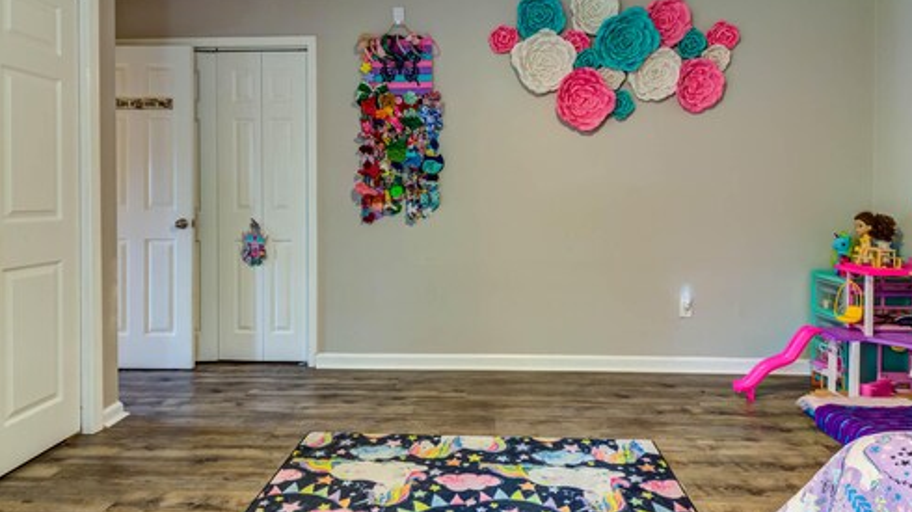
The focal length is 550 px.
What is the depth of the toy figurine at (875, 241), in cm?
303.3
